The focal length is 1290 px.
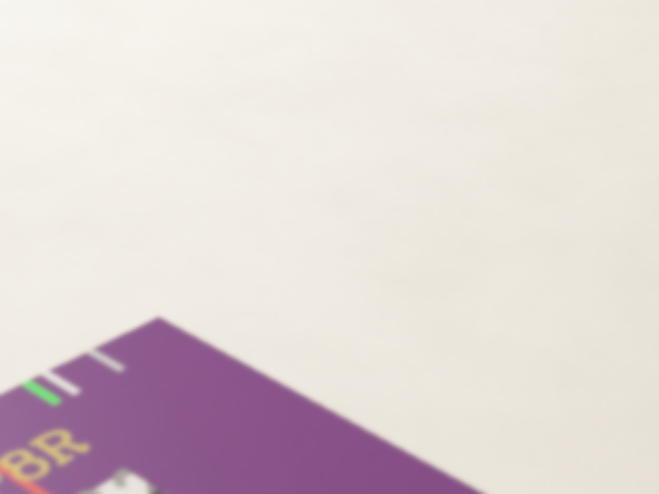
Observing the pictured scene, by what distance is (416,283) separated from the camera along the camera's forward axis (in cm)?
34.1

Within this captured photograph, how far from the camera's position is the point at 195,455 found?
219 mm

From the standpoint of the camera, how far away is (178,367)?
24.2cm

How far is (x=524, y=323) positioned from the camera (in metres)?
0.33

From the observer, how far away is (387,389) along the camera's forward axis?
29.7cm
